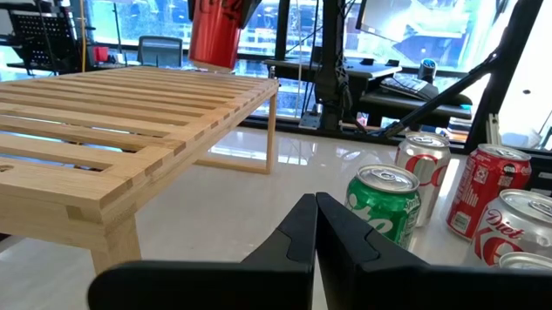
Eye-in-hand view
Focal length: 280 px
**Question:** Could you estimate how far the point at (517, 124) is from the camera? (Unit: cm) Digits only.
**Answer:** 303

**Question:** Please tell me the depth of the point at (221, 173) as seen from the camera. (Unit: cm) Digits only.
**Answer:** 52

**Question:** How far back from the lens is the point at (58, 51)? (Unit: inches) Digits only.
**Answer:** 84

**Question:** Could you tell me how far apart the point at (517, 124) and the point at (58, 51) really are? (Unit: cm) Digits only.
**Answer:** 439

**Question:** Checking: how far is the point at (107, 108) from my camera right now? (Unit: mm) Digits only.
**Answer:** 234

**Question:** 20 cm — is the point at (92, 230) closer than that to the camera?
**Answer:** yep

